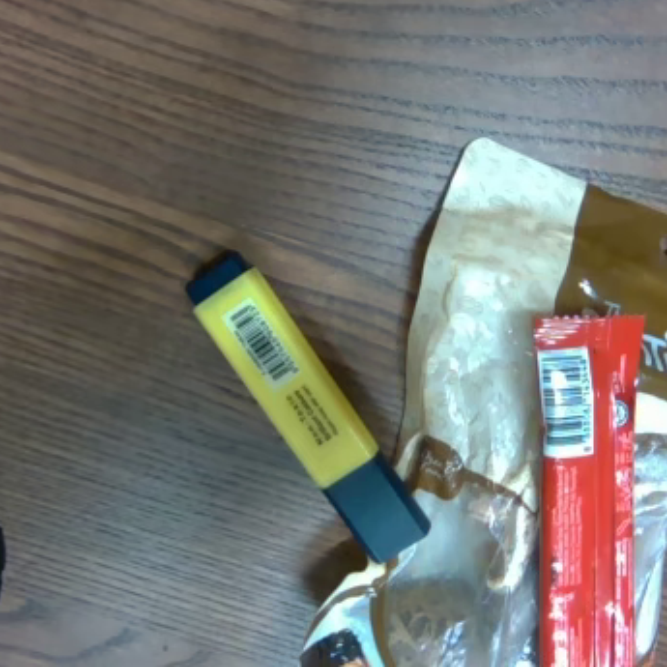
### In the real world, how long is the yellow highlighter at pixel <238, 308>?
11.6 centimetres

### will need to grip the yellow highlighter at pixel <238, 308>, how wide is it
2.4 centimetres

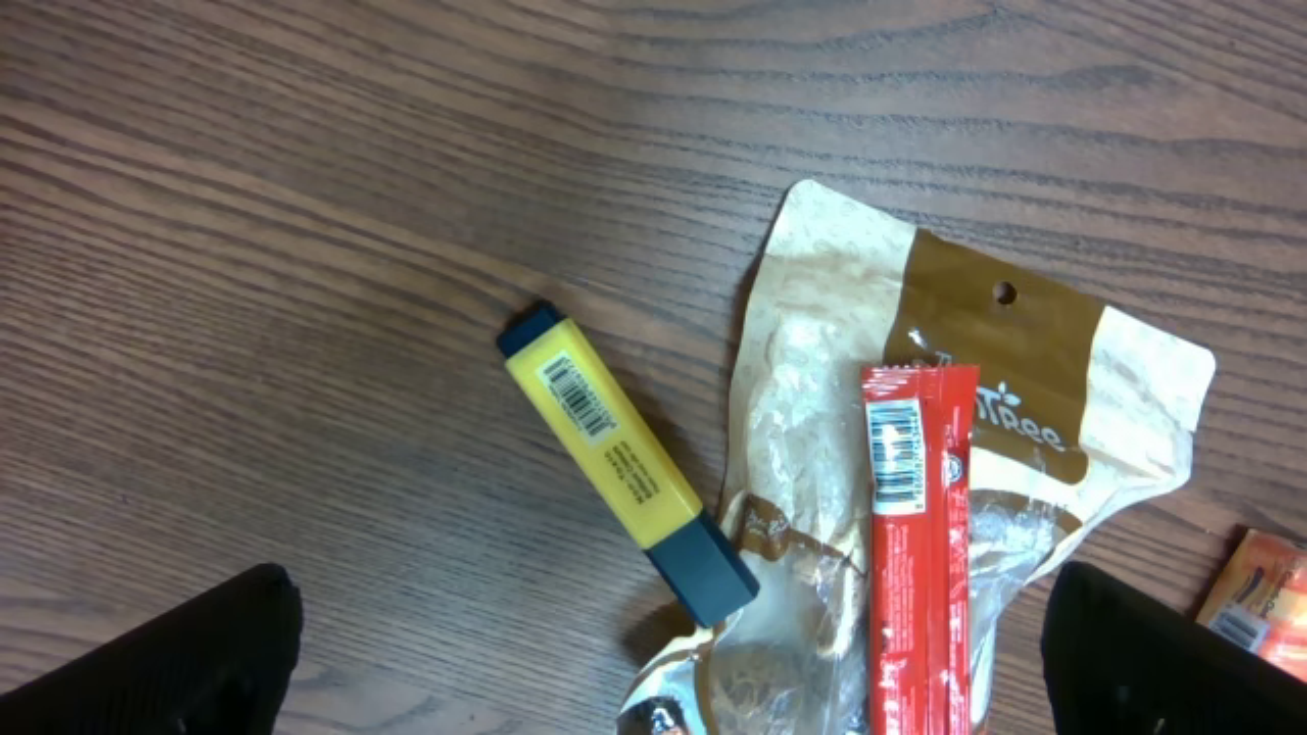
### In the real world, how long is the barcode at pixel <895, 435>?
3.2 centimetres

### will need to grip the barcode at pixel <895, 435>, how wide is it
1.5 centimetres

